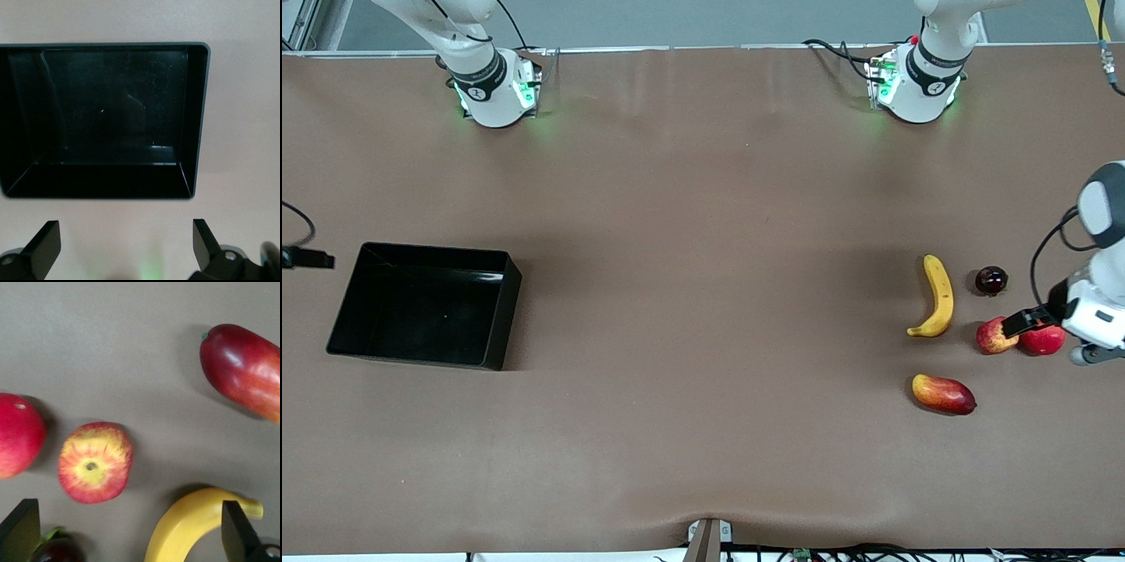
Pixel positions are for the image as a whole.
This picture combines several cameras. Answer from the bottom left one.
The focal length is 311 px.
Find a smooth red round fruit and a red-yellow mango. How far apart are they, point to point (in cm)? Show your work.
Smooth red round fruit: pixel (0, 436), depth ~ 26.3 cm
Red-yellow mango: pixel (256, 374), depth ~ 26.8 cm
Gap in the image plane ~ 22.6 cm
Depth gap = 26.8 - 26.3 = 0.5 cm
Total distance = sqrt(gap in the image plane**2 + depth gap**2) = sqrt(22.6**2 + 0.5**2) = 22.6 cm
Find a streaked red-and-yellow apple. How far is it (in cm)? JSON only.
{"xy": [94, 462], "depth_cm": 26.8}
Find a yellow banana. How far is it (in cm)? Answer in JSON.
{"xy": [179, 539], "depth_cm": 30.1}
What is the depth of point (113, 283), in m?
0.315
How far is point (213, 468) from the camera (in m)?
0.334
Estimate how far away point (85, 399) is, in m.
0.327
